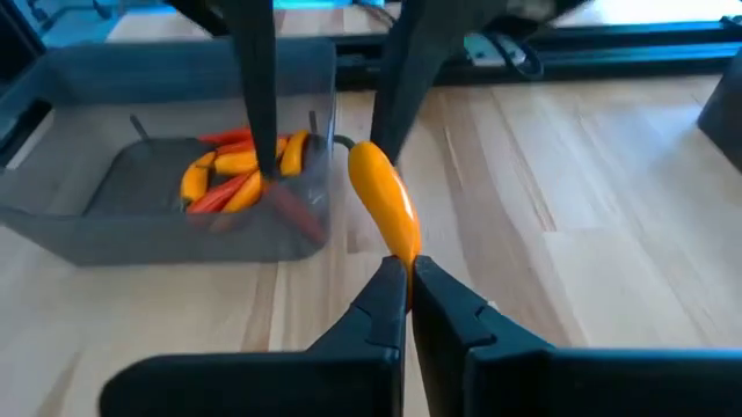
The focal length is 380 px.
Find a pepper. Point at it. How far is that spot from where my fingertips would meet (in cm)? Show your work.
Where the fingertips would meet: pixel (415, 273), depth ≈ 10.9 cm
Pepper: pixel (377, 183), depth ≈ 11.5 cm
Ahead = object depth - fingertip depth = 11.5 - 10.9 = 0.6 cm
Right of the fingertips ≈ -1.1 cm
Down from the fingertips ≈ -2.6 cm
Distance = √(ahead² + right² + down²) = √(0.6² + (-1.1)² + (-2.6)²) = 2.9 cm
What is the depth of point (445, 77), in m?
0.355
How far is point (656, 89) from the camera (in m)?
0.357
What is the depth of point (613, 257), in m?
0.241
